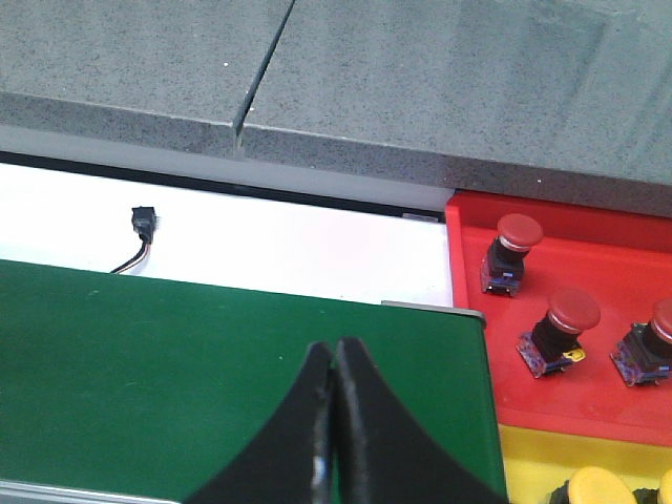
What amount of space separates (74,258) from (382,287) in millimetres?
285

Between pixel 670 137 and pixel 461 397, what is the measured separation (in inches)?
15.44

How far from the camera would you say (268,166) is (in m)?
0.534

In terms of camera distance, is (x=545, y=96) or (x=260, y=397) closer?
(x=260, y=397)

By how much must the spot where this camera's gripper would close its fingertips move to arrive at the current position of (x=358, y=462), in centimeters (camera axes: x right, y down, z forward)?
(0.1, -0.2, -4.7)

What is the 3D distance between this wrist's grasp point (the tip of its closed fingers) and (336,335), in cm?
24.7

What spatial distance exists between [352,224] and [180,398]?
0.274 m

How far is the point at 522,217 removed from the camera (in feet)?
1.473

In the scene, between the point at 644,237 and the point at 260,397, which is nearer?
the point at 260,397

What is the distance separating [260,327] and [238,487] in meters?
0.301

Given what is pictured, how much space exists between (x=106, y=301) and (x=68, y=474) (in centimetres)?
11.6

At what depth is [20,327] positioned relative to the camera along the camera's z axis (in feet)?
1.128

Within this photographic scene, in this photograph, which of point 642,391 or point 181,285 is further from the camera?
point 642,391

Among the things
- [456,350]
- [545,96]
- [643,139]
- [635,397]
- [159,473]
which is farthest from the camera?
[545,96]

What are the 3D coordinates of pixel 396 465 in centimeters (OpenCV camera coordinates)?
(0.8, 2.9, 6.8)

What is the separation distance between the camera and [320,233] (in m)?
0.527

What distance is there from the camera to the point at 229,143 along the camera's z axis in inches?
19.57

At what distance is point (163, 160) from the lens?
54.4 centimetres

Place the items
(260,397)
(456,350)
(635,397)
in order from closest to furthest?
(260,397) → (456,350) → (635,397)

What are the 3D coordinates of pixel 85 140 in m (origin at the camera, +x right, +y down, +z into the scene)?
(-0.253, -0.103, 0.535)

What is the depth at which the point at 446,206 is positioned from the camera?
531 mm

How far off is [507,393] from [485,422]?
0.320ft

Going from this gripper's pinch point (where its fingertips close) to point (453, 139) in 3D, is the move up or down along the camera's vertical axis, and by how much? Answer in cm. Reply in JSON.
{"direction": "up", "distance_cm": 12.9}

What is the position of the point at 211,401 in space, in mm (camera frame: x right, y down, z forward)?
(-75, 99, 320)

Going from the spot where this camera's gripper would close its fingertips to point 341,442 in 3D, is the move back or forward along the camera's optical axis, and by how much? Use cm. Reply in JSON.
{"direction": "back", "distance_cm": 2.6}

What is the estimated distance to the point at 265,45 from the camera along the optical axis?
600 mm

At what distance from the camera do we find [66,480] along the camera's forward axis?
282mm
